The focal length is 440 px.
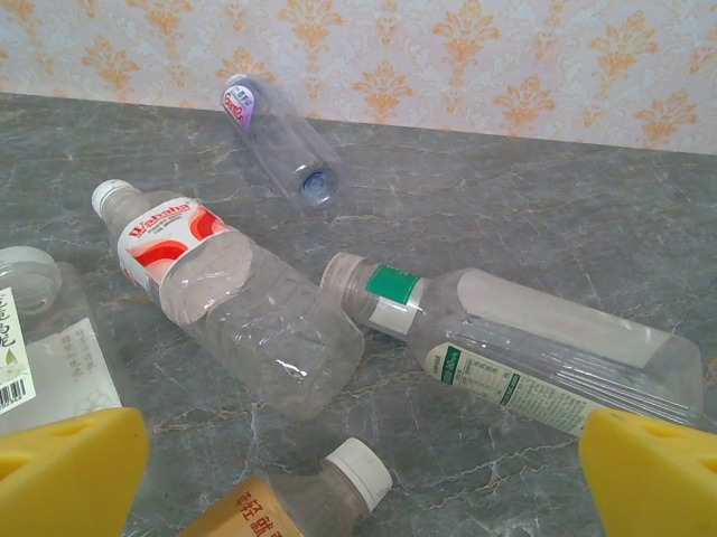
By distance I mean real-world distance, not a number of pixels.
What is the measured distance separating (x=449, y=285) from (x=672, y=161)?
356mm

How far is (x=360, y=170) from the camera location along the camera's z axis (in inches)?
16.18

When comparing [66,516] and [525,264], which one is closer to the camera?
[66,516]

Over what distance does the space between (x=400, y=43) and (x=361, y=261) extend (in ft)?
0.816

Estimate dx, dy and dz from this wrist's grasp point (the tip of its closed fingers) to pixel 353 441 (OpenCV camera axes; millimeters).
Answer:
(-5, 48, 111)

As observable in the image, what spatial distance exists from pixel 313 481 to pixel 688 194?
0.429 metres

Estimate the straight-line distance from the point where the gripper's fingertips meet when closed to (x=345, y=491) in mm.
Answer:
114

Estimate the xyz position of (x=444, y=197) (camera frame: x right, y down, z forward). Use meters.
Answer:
(0.072, -0.060, 0.390)

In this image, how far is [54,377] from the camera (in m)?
0.261

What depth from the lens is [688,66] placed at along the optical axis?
0.399 m

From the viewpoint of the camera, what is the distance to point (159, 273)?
251 millimetres

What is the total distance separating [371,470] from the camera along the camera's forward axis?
7.62 inches

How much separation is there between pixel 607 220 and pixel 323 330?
290 millimetres

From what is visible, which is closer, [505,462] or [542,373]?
[542,373]

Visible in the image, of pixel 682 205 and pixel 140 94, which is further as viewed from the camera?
pixel 140 94

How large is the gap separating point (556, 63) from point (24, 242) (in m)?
0.480

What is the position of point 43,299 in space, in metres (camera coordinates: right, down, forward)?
(-0.208, 0.022, 0.282)

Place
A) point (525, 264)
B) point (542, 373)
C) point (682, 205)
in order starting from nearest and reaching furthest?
1. point (542, 373)
2. point (525, 264)
3. point (682, 205)

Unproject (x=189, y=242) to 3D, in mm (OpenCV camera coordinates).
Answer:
(-102, -13, 257)

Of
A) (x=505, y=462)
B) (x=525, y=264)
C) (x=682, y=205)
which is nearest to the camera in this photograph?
(x=505, y=462)

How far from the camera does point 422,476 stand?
0.236 meters

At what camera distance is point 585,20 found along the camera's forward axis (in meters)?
0.380

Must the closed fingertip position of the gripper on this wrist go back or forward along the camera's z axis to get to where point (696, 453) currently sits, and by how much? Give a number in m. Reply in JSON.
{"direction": "back", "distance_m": 0.023}

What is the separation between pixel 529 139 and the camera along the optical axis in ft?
1.512

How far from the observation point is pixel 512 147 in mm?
449

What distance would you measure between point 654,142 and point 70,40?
0.610 meters

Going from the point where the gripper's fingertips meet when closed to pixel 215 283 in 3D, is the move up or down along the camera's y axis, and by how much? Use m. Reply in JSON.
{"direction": "up", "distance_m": 0.025}
